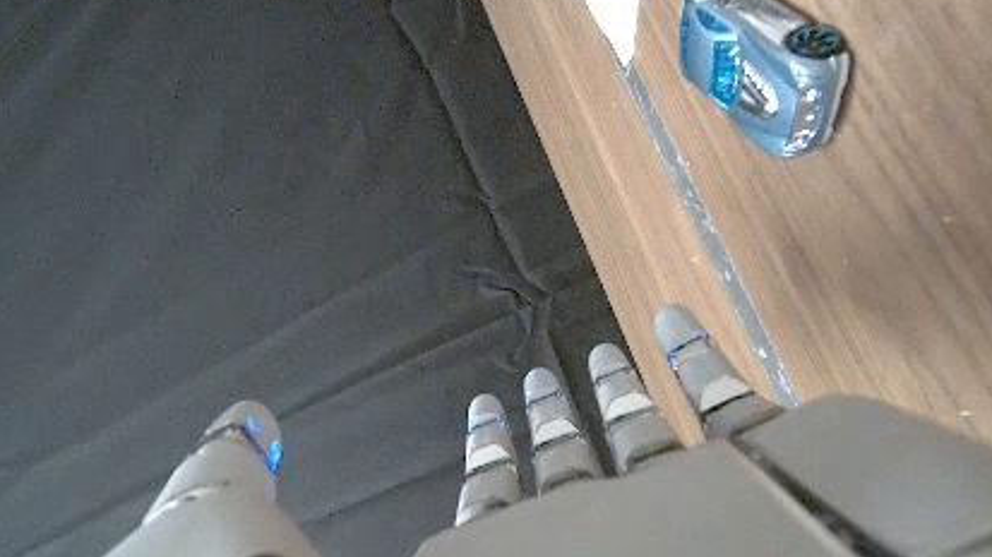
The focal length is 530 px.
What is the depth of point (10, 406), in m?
0.618
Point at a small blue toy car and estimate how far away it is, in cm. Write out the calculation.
Position in the image: (762, 63)
Edges: (682, 10), (840, 116)
Apparent size = √((840 - 682)² + (116 - 10)²) = 190 px
Real size ≈ 6.4 cm
Distance = focal length · real size / apparent size = 530 · 6.4 / 190 = 17.9 cm
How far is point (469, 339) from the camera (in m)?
0.521
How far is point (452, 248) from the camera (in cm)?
54.5
